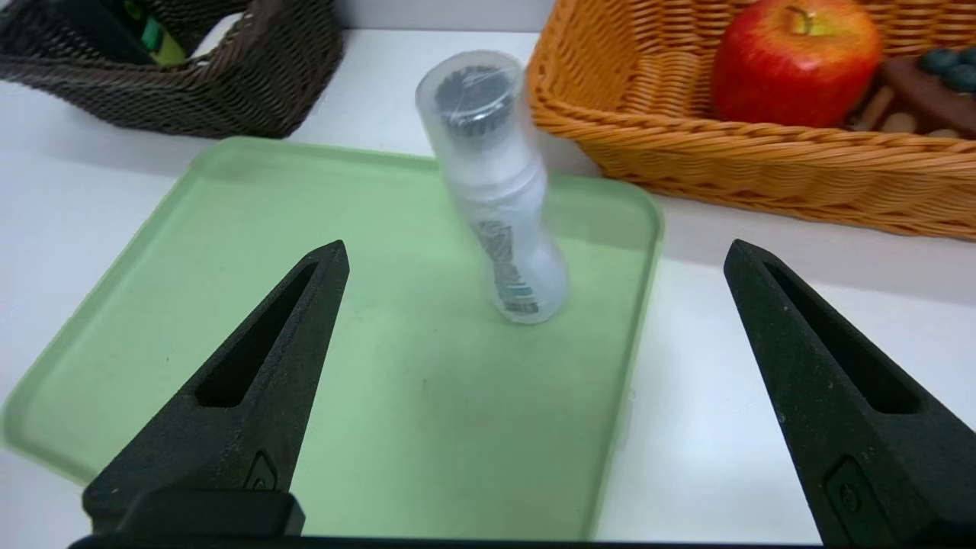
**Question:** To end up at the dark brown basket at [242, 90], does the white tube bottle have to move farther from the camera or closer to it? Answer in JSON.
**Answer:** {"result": "farther"}

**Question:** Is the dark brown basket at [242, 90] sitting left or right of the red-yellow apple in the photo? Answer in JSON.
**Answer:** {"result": "left"}

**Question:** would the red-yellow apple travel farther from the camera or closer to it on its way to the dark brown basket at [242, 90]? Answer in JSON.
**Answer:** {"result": "farther"}

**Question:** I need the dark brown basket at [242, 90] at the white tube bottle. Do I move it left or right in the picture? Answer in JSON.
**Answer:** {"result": "right"}

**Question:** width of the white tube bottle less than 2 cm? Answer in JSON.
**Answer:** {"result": false}

